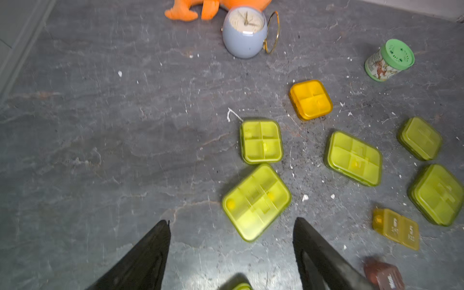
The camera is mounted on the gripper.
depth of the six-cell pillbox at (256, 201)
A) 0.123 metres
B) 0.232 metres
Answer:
B)
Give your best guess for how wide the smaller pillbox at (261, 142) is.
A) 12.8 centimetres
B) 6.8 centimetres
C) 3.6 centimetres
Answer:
B)
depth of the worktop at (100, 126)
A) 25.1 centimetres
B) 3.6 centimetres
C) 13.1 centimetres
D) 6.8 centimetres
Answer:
A)
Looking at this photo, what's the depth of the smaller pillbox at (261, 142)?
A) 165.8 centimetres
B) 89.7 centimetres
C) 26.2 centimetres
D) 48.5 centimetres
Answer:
C)
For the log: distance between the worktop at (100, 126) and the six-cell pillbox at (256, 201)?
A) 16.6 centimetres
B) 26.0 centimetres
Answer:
B)
